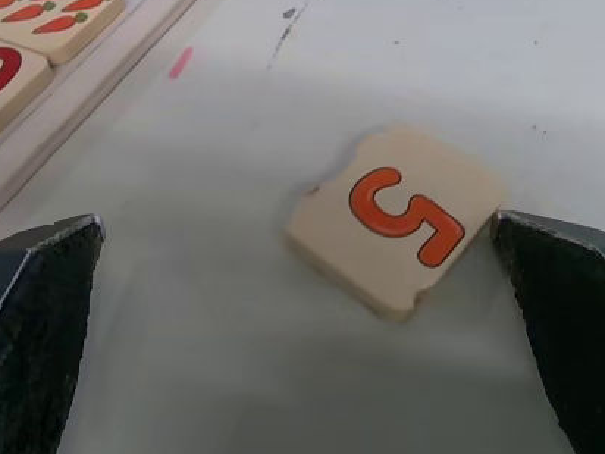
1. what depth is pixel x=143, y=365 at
93 millimeters
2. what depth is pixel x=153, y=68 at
132 millimeters
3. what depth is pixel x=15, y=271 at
70 millimeters
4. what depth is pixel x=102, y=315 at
98 millimeters
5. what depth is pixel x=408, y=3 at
142 millimeters
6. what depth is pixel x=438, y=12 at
140 millimeters
